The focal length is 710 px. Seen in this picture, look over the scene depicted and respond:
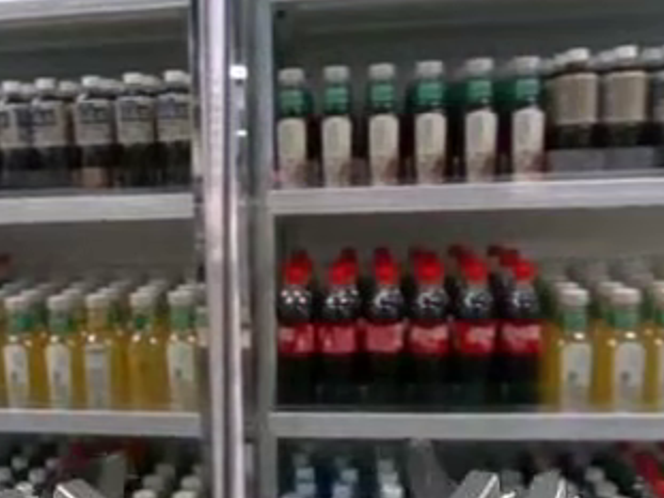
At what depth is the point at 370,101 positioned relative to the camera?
1.162m

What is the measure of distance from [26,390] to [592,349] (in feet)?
3.019

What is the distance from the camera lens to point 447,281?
118.4 centimetres

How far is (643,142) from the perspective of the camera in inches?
45.48

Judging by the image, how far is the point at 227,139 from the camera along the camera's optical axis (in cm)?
101.4

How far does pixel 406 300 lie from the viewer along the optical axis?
3.811 feet

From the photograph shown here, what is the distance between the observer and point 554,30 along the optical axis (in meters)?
1.414

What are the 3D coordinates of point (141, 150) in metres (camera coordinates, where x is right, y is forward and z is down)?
(-0.321, 1.178, -0.164)

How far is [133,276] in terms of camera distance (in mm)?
1431

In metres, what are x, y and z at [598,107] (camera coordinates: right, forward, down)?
(0.402, 1.154, -0.212)

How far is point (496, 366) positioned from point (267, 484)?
15.95 inches

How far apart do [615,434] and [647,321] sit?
0.589ft

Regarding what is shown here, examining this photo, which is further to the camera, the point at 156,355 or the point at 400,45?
the point at 400,45

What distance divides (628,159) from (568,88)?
140 mm

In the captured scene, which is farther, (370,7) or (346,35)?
(346,35)

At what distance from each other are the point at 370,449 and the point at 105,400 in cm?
49.8

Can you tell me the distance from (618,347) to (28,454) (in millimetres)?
1074

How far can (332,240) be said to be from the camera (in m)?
1.427

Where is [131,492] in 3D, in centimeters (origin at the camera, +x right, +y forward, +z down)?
(-34.8, 116.6, 42.1)

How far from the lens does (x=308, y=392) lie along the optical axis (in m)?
1.140

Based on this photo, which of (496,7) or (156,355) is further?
(496,7)
